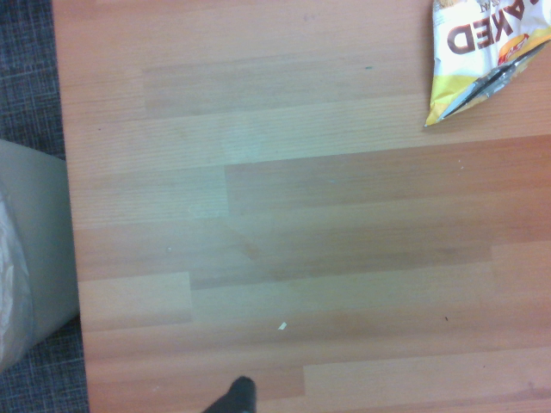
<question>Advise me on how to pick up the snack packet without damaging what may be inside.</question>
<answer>Grip it lightly by its edge and avoid squeezing the middle, so any contents aren't crushed.</answer>
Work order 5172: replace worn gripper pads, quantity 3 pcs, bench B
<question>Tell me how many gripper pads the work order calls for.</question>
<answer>The work order calls for 3 pcs.</answer>
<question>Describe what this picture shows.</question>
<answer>A wood-patterned surface is seen from above, with a white and yellow snack packet at the top right, a pale container at the left edge and a dark gripper tip at the bottom.</answer>
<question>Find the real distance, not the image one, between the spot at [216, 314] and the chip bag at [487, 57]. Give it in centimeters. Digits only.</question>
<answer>28.4</answer>
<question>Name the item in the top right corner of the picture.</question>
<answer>A snack bag</answer>
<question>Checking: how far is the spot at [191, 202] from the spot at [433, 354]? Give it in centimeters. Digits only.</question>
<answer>22.2</answer>
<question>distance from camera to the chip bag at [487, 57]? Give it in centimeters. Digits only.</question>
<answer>39.3</answer>
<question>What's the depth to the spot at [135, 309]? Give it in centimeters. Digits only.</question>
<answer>41.0</answer>
